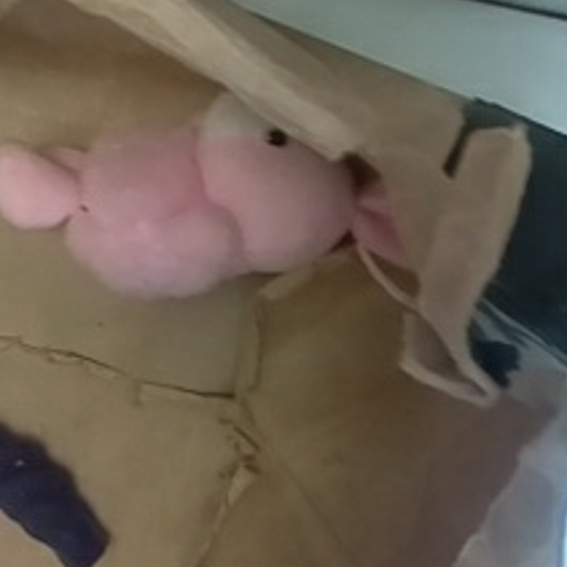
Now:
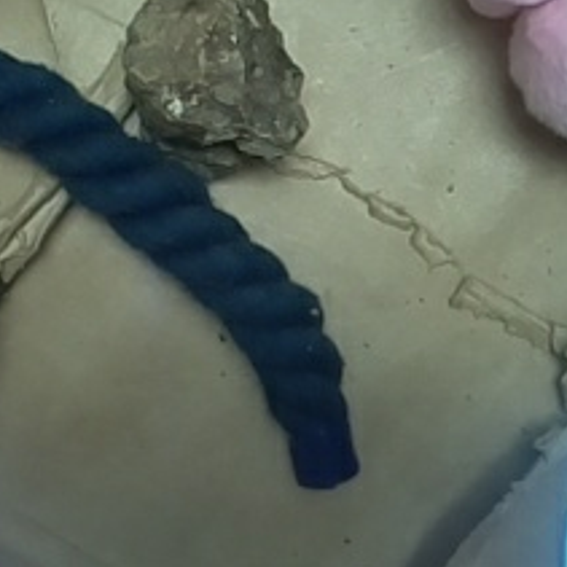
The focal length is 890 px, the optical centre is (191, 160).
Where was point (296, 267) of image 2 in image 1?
[13, 419]
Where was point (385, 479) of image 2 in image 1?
[137, 539]
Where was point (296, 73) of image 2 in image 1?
out of view
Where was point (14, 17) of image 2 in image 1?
out of view
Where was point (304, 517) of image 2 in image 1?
out of view
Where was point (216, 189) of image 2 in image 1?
out of view
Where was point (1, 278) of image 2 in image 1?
out of view
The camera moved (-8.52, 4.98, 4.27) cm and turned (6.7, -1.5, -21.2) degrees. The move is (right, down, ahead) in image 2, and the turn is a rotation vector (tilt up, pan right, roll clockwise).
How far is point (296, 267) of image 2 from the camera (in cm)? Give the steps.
In image 1: (13, 419)
Lens distortion: small
With the camera's turn undone = (13, 419) rotated by (-6.7, 1.5, 21.2) degrees = (-73, 450)
Parallax in x = -73 - 296 = -369 px
Pixels from centre = -73 - 191 = -264 px
Depth = (focal length * move right - pixels from centre * move ahead) / parallax = (890 * (-8.52) - (-264) * 4.27) / (-369) = (-7582.8 - (-1127.28)) / (-369) = -6455.52 / (-369) = 17.5 cm
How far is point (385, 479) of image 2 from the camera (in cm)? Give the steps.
In image 1: (137, 539)
Lens distortion: small
With the camera's turn undone = (137, 539) rotated by (-6.7, 1.5, 21.2) degrees = (-3, 621)
Parallax in x = -3 - 385 = -388 px
Pixels from centre = -3 - 191 = -194 px
Depth = (focal length * move right - pixels from centre * move ahead) / parallax = (890 * (-8.52) - (-194) * 4.27) / (-388) = (-7582.8 - (-828.38)) / (-388) = -6754.42 / (-388) = 17.4 cm
